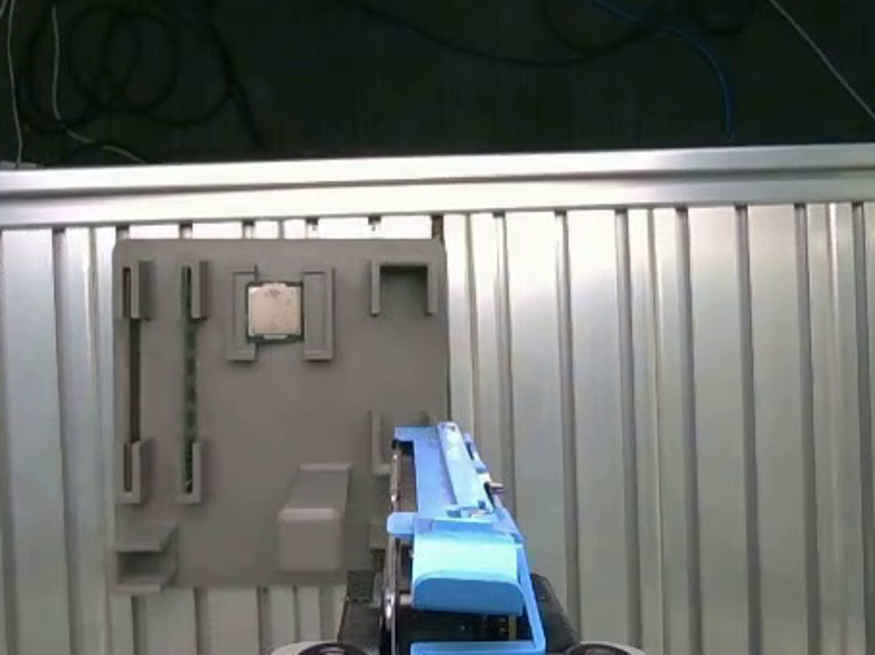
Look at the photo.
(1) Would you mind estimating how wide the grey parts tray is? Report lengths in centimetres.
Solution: about 20.0 cm
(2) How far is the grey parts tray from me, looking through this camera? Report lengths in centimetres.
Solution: about 47.5 cm
